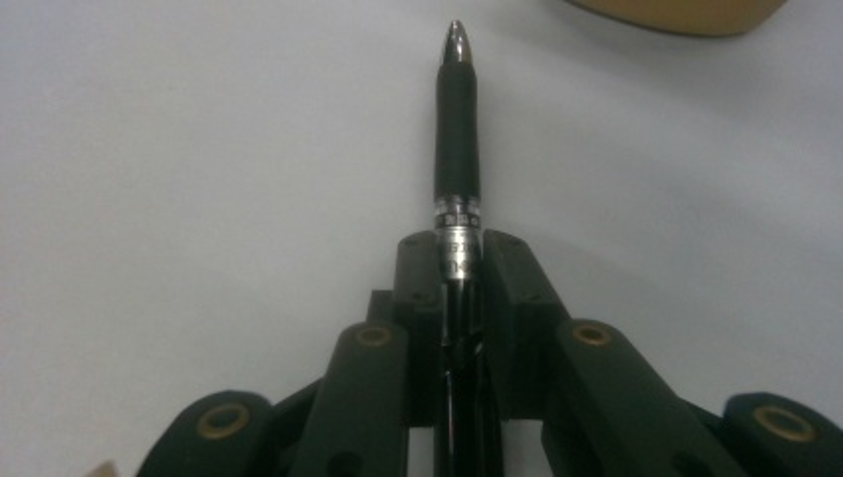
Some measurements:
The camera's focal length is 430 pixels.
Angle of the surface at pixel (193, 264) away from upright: 90°
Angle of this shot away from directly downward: 18°
